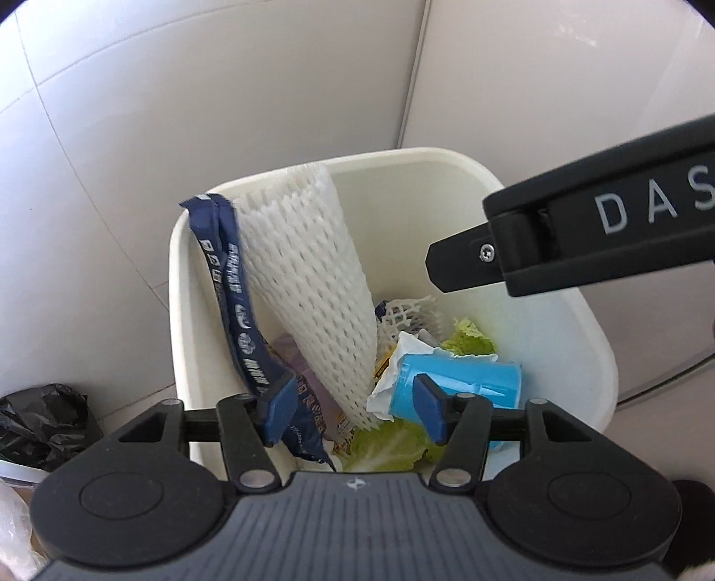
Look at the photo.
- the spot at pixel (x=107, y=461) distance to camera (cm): 5
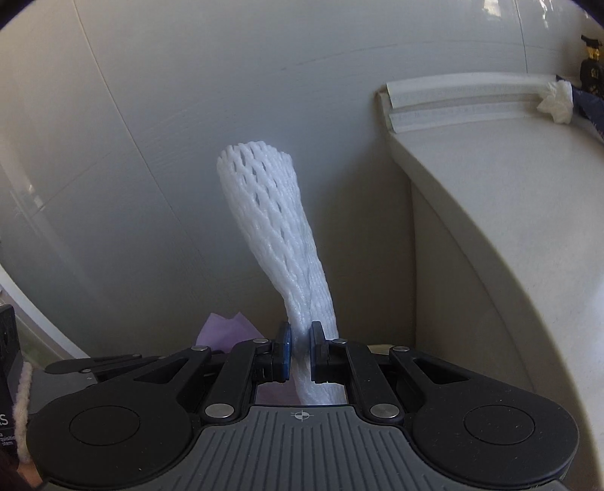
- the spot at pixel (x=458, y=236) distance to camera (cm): 20
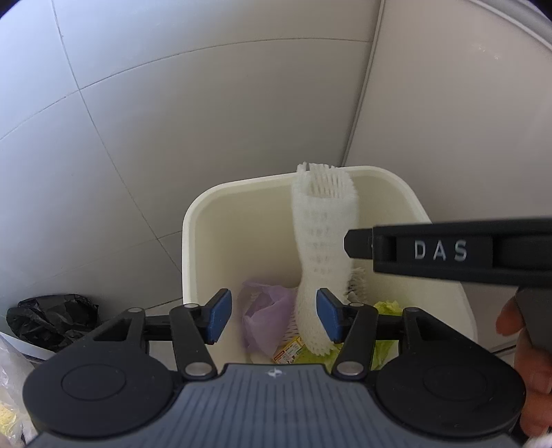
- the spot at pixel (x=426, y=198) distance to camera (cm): 28
